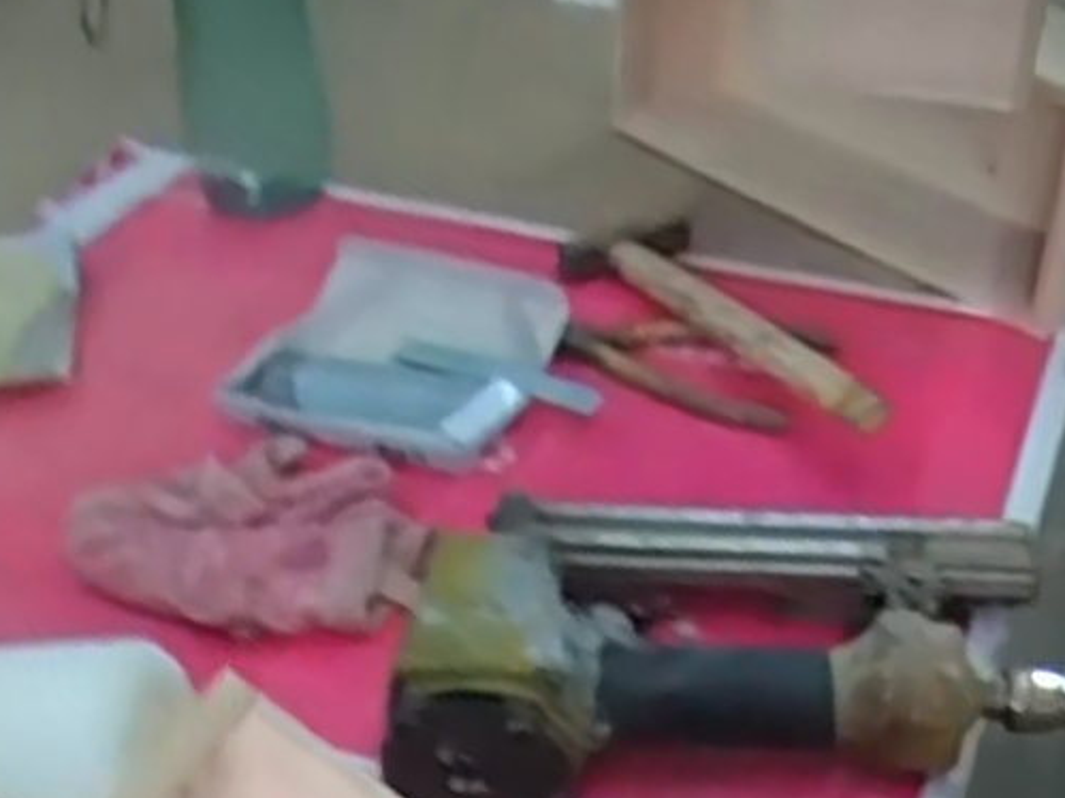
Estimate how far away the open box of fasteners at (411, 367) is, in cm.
75.3
